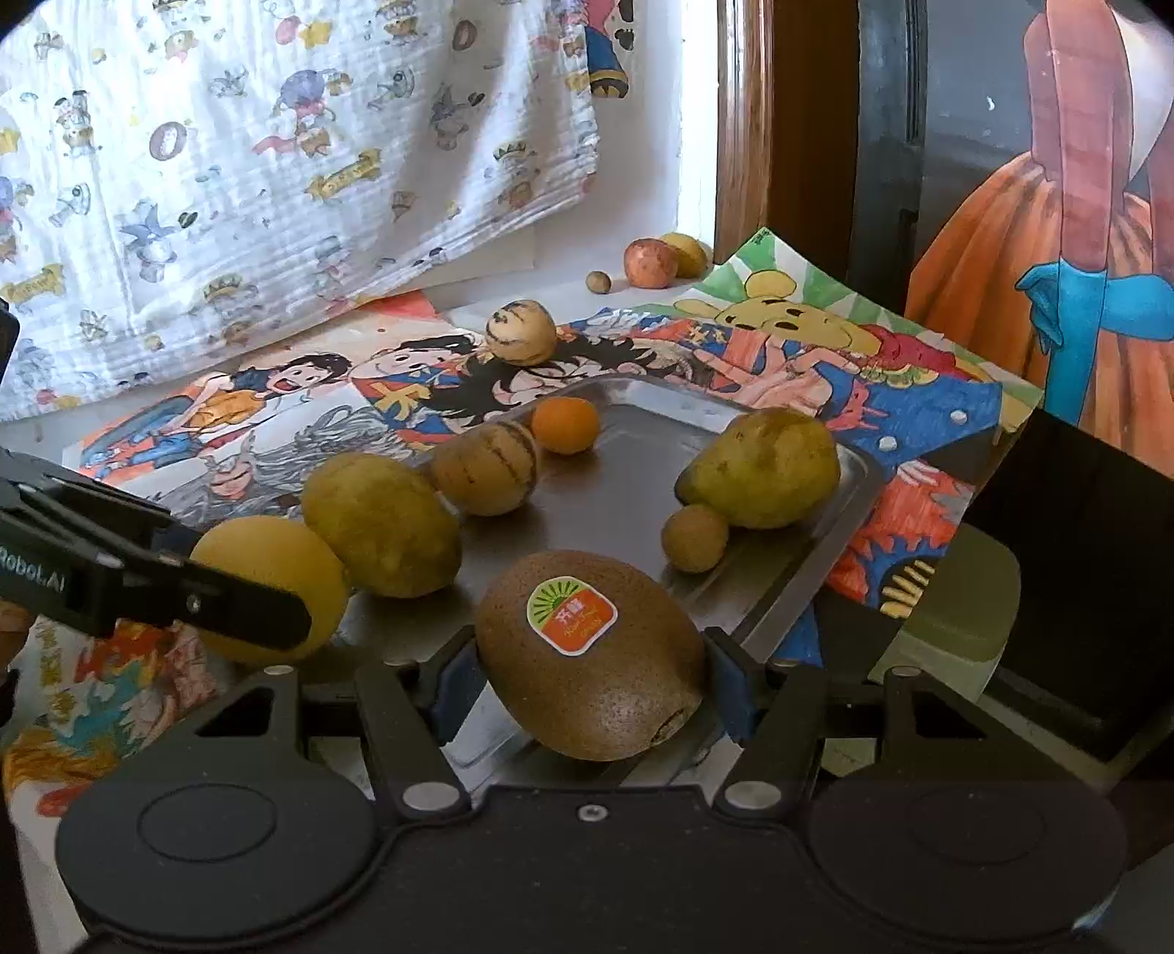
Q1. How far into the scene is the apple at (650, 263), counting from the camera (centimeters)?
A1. 57.3

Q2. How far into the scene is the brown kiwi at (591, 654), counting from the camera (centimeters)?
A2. 11.5

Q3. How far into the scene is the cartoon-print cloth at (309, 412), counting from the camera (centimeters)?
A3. 34.7

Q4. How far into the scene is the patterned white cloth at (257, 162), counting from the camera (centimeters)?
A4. 32.6

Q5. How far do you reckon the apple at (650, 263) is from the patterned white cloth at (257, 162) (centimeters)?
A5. 42.3

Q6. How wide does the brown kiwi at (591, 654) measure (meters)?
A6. 0.056

